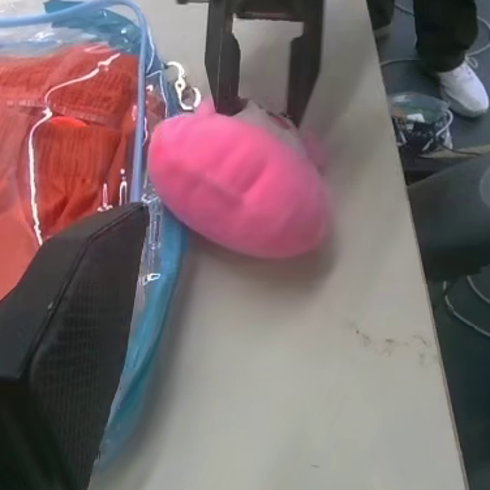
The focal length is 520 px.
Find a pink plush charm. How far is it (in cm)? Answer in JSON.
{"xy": [237, 179], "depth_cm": 21.3}
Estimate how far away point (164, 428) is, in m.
0.204
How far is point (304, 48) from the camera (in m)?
0.253
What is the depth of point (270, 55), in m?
0.311
